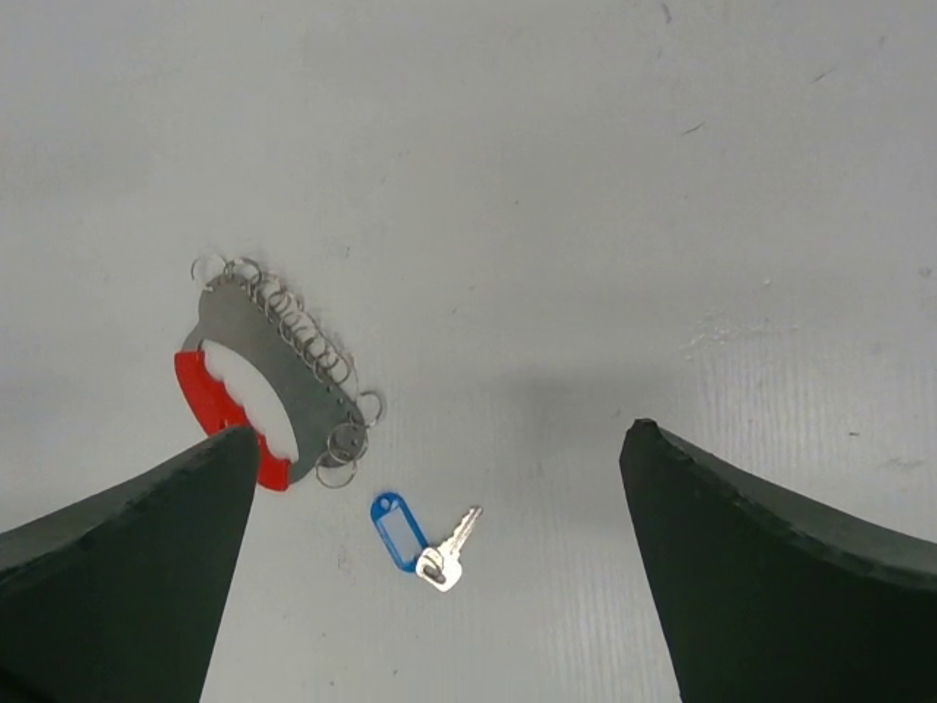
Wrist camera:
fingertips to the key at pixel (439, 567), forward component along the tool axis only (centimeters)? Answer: 5.6cm
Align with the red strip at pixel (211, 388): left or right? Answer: left
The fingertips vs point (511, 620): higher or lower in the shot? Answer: higher
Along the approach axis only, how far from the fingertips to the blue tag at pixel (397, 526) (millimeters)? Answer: 77mm
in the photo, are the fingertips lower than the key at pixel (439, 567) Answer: no
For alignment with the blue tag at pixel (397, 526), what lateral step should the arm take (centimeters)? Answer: left by 2.6cm
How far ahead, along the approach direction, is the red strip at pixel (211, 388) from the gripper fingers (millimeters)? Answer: 164mm
